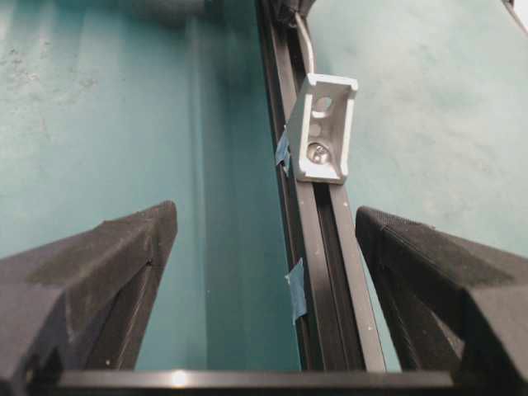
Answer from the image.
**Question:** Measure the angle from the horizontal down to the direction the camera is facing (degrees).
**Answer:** 49

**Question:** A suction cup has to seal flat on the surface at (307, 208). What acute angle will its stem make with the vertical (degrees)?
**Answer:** 2

